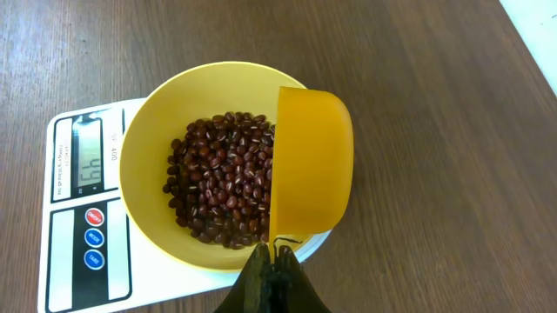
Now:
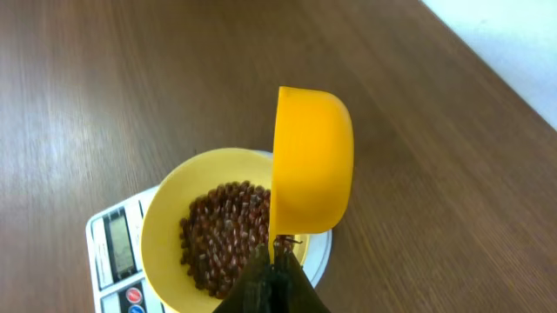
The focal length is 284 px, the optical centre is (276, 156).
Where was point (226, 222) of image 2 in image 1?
[230, 155]
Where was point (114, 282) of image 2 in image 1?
[72, 196]
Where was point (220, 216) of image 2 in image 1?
[223, 147]
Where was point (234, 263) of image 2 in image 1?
[230, 204]
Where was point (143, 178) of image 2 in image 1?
[131, 87]
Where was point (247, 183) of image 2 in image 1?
[262, 118]
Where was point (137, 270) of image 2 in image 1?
[105, 189]
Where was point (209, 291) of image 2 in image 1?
[192, 231]
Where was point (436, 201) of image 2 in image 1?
[455, 193]
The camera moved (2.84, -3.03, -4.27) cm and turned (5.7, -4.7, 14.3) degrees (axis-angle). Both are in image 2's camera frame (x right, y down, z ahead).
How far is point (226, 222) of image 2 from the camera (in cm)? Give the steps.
Match in image 1: (230, 155)
Lens distortion: small
Corrected for the turn = (230, 155) rotated by (-5.7, 4.7, -14.3) degrees = (258, 191)
Shift in x = 258 - 226 = 32 px
Pixels from centre = 258 - 276 = -18 px
Depth = (focal length * move right - pixels from centre * move ahead) / shift = (284 * 2.84 - (-18) * (-4.27)) / 32 = (806.56 - 76.86) / 32 = 729.7 / 32 = 22.8 cm
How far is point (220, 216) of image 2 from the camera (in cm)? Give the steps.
Match in image 1: (223, 147)
Lens distortion: small
Corrected for the turn = (223, 147) rotated by (-5.7, 4.7, -14.3) degrees = (249, 185)
Shift in y = 185 - 216 = -31 px
Pixels from centre = 185 - 156 = 29 px
Depth = (focal length * move down - pixels from centre * move ahead) / shift = (284 * (-3.03) - 29 * (-4.27)) / (-31) = (-860.52 - (-123.83)) / (-31) = -736.69 / (-31) = 23.8 cm
